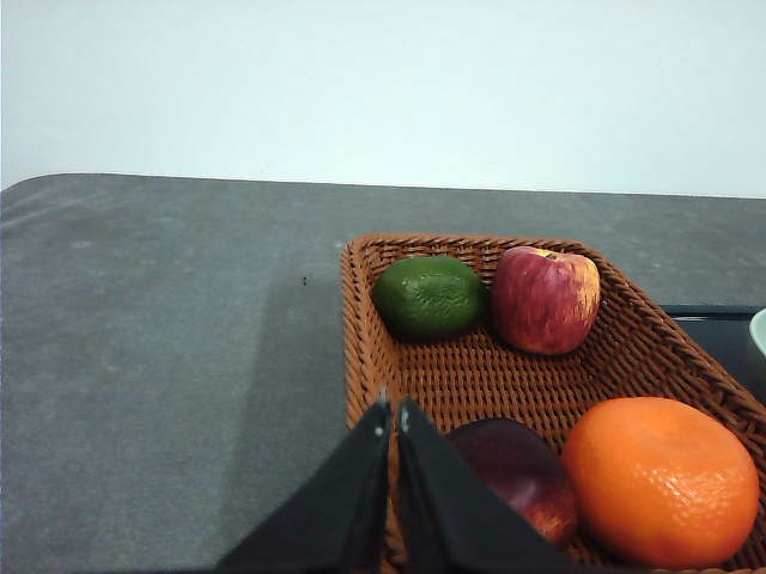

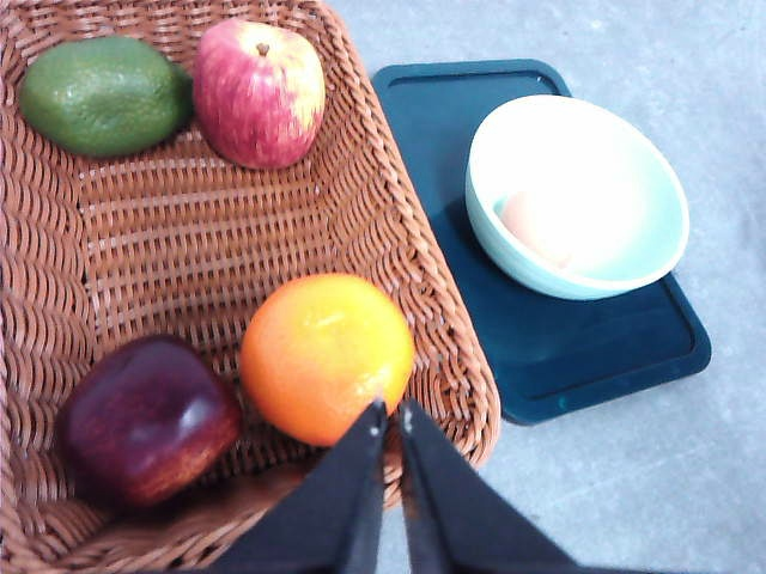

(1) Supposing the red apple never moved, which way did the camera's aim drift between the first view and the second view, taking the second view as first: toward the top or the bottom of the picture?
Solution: the top
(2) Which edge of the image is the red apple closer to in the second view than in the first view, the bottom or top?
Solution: top
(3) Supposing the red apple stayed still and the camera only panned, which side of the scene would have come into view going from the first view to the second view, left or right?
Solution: right
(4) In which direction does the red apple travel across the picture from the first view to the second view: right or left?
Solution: left
